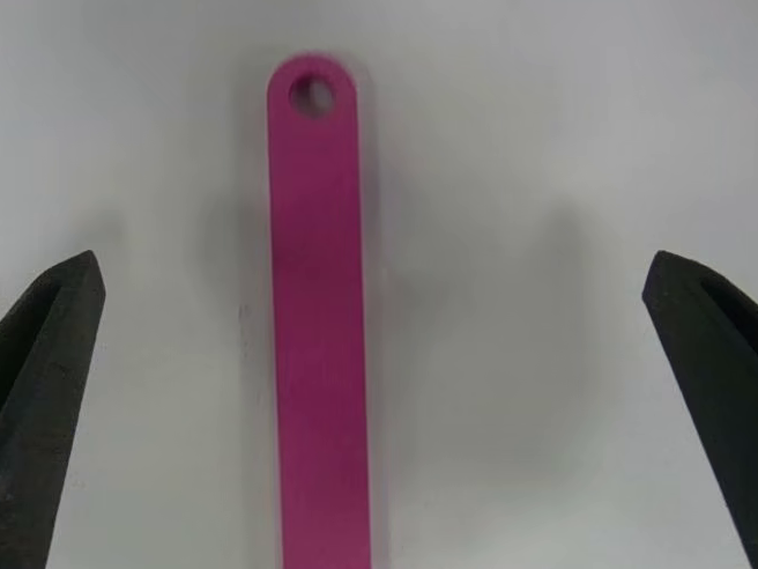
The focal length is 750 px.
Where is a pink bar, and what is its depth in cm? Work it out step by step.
Position in the image: (317, 374)
Opposite edges: (275, 377), (366, 374)
Size in the image = sqrt((366 - 275)**2 + (377 - 374)**2) = 91 px
True size ~ 1.8 cm
Depth = focal length * true size / size in the image = 750 * 1.8 / 91 = 14.8 cm
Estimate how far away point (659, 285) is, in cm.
12.1
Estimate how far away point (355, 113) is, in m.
0.147
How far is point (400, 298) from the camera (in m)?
0.156
